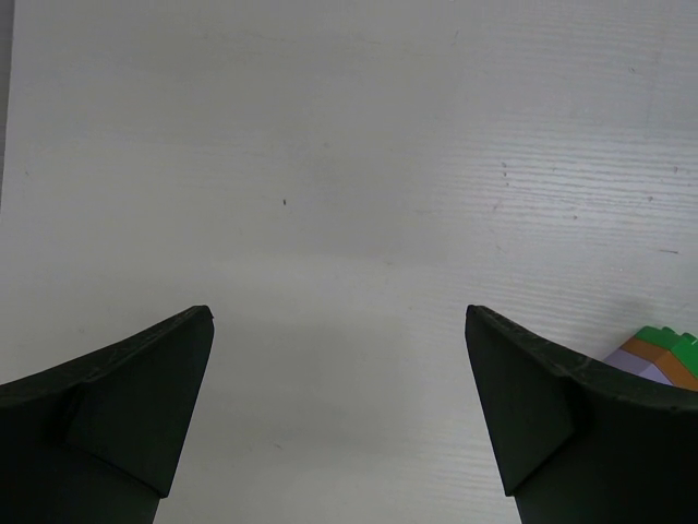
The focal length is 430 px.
**Depth to the point at [462, 129], please. Reply in plain English.**
23.6 cm from the camera.

**Depth to the point at [7, 355], please. Reply in plain English.**
27.0 cm from the camera.

**Depth to the point at [409, 426], please. Reply in plain English.**
24.6 cm from the camera.

**Depth to the point at [609, 379], please. Reply in plain English.**
8.1 cm from the camera.

**Depth to the point at [629, 302], please. Reply in plain English.**
23.1 cm from the camera.

